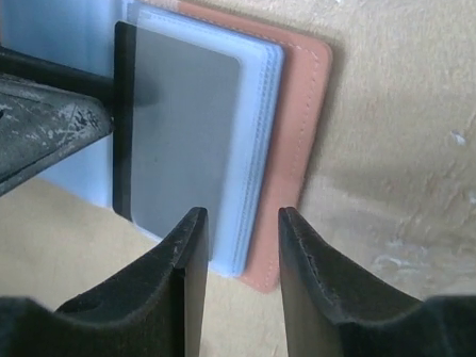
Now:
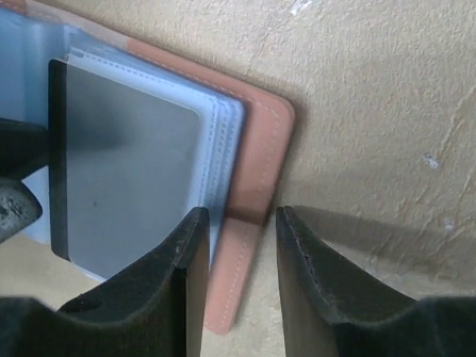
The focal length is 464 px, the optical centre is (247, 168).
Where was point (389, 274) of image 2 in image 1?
[415, 246]
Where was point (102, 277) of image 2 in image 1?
[146, 245]
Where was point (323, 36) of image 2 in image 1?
[363, 21]
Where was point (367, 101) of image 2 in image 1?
[402, 81]
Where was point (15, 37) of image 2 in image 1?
[85, 20]
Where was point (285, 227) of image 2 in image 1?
on the gripper
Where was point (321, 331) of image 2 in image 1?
on the gripper
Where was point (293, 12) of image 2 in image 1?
out of view
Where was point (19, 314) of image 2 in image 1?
on the gripper
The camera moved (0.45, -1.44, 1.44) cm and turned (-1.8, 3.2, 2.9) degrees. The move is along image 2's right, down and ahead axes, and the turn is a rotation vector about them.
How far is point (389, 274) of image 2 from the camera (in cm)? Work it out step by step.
In image 1: (415, 246)
Lens distortion: small
Without the rotation = (415, 246) rotated by (1.8, -3.2, -2.9) degrees = (389, 222)
Parallax in y = 222 - 274 = -52 px
Pixels from centre = 222 - 168 = 54 px
Depth = (focal length · move down - pixels from centre · move ahead) / parallax = (464 · (-1.44) - 54 · 1.44) / (-52) = (-668.16 - 77.76) / (-52) = -745.92 / (-52) = 14.3 cm
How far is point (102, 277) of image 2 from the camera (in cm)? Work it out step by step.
In image 1: (146, 245)
Lens distortion: small
Without the rotation = (146, 245) rotated by (1.8, -3.2, -2.9) degrees = (123, 237)
Parallax in y = 237 - 277 = -40 px
Pixels from centre = 237 - 168 = 69 px
Depth = (focal length · move down - pixels from centre · move ahead) / parallax = (464 · (-1.44) - 69 · 1.44) / (-40) = (-668.16 - 99.36) / (-40) = -767.52 / (-40) = 19.2 cm
